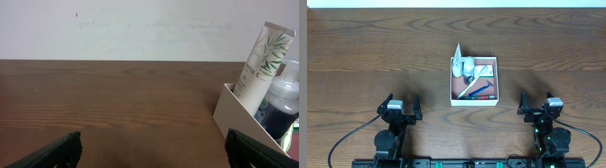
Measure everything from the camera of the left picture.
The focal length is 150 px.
the white tube @ column 261, row 61 left-right relation to gripper - right
the white tube @ column 261, row 61 depth - 0.225 m
